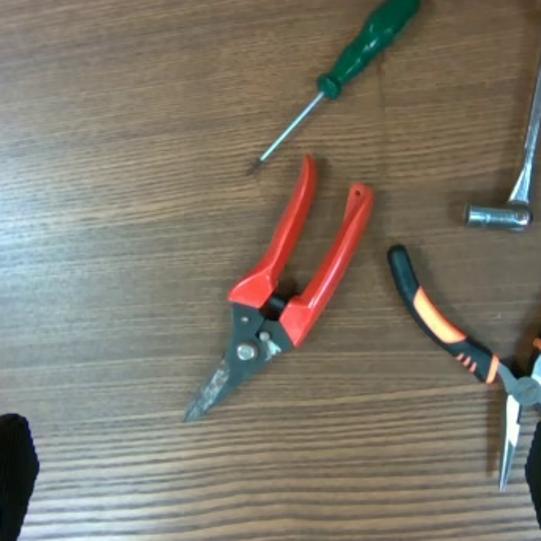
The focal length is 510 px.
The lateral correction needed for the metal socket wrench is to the right.
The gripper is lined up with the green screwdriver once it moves 2 in right and 3 in up.
